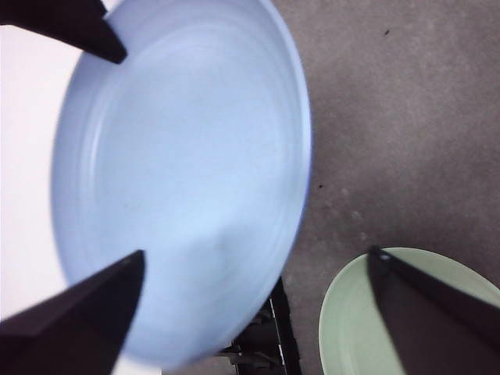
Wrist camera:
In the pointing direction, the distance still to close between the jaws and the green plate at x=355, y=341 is 0.160 metres.
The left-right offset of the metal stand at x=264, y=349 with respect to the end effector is 0.010 metres right.
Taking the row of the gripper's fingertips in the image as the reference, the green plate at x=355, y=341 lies below it.
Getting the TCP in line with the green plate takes 0.097 metres right and 0.192 metres down.
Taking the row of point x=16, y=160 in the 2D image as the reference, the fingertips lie below it.
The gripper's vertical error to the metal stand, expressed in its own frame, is 0.266 metres down.
